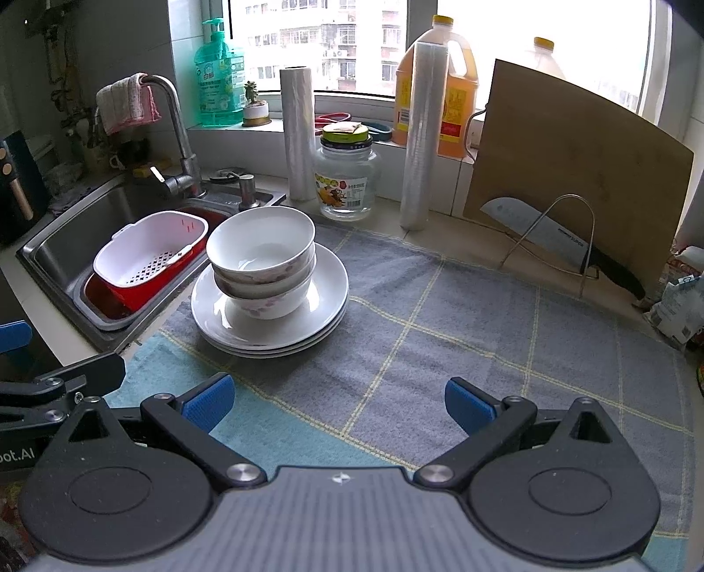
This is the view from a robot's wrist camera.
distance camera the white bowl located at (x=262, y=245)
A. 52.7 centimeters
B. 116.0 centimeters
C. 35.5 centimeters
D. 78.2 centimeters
C

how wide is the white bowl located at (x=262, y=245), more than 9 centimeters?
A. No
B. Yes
B

